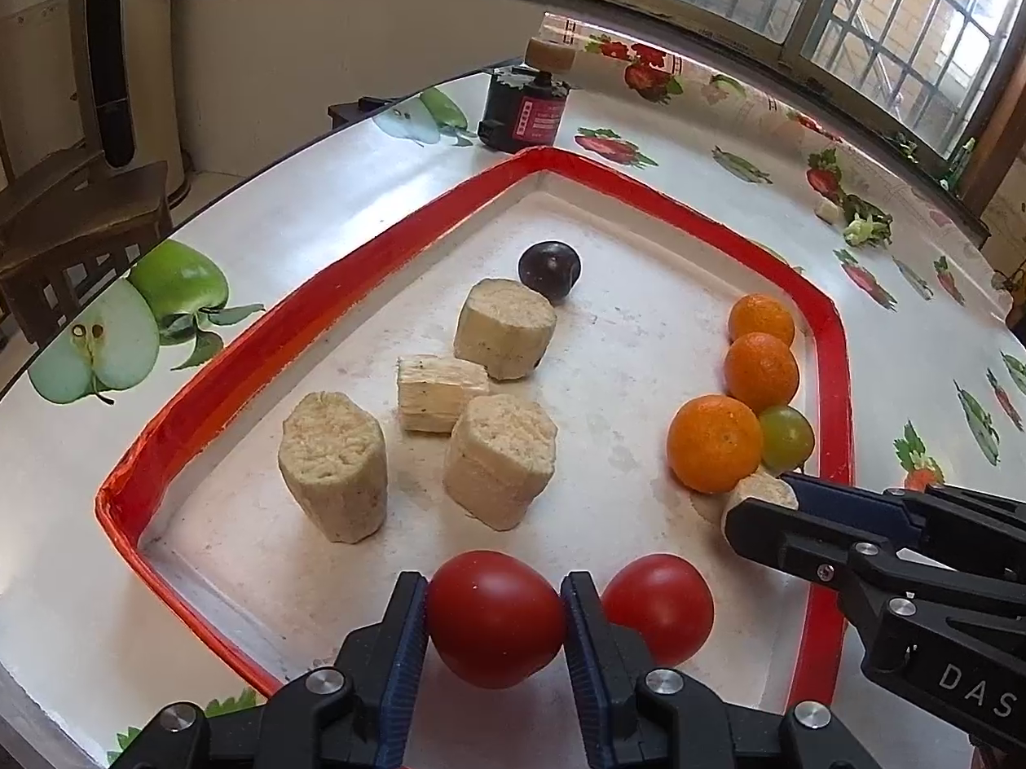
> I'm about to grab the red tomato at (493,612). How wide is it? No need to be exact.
Around 3cm
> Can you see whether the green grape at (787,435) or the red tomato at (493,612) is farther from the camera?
The green grape
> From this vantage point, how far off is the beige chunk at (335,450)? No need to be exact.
Around 12cm
